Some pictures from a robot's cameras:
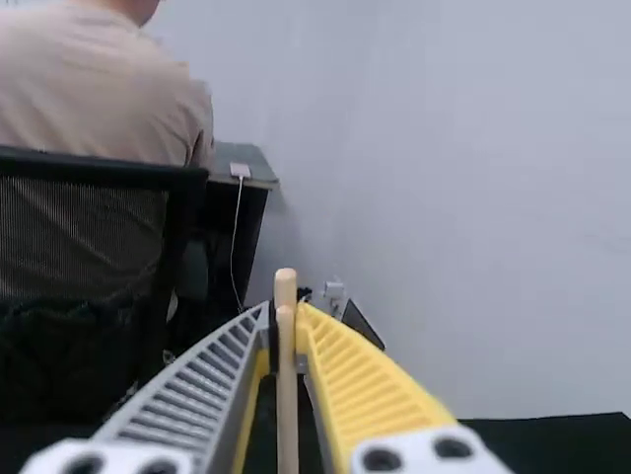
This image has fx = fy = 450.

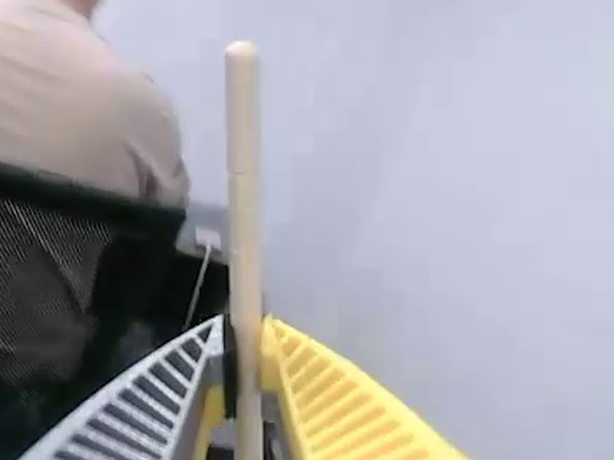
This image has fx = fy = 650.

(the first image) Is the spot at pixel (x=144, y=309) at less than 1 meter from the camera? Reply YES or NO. YES
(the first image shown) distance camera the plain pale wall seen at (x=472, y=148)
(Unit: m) 1.038
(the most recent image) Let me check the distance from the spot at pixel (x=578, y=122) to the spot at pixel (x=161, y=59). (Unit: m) 0.931
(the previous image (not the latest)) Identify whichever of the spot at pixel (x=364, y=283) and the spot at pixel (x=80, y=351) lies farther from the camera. spot at pixel (x=364, y=283)
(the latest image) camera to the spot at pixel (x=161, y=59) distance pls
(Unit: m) 1.452
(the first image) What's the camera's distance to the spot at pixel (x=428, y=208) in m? 1.187
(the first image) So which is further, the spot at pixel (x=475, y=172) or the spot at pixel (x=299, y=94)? spot at pixel (x=299, y=94)
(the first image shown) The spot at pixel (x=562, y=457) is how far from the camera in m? 0.574
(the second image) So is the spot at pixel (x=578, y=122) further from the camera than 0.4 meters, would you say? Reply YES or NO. YES
